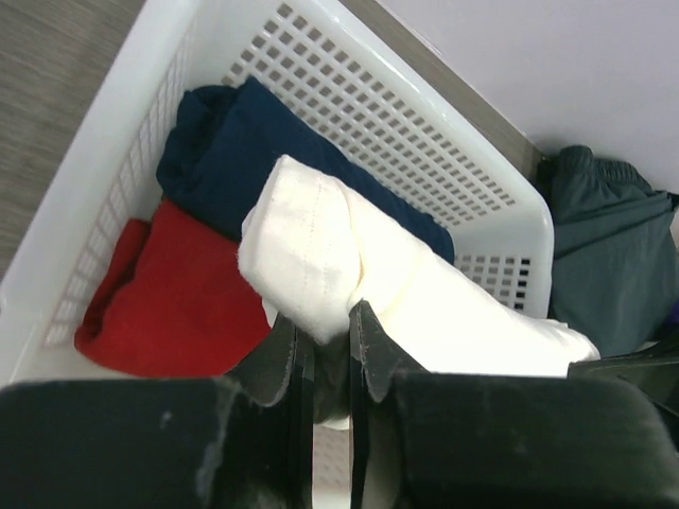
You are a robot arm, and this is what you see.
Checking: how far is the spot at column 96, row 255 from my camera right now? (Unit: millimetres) around 191 mm
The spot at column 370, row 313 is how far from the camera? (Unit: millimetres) around 126 mm
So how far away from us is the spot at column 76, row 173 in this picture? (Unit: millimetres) around 153 mm
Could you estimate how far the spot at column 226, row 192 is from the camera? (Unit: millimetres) around 234 mm
